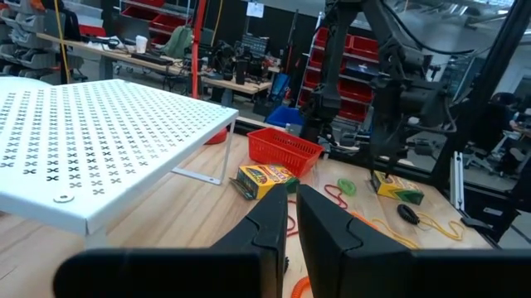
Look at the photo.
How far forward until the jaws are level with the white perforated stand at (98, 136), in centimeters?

13.5 cm.

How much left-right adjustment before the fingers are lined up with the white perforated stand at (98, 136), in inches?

Left: 6.5 in.

